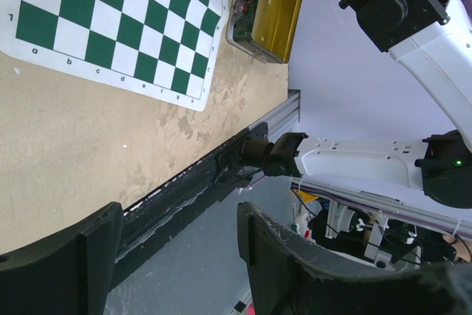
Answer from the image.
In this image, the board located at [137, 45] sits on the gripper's left.
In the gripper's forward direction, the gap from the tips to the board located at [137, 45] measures 0.299 m.
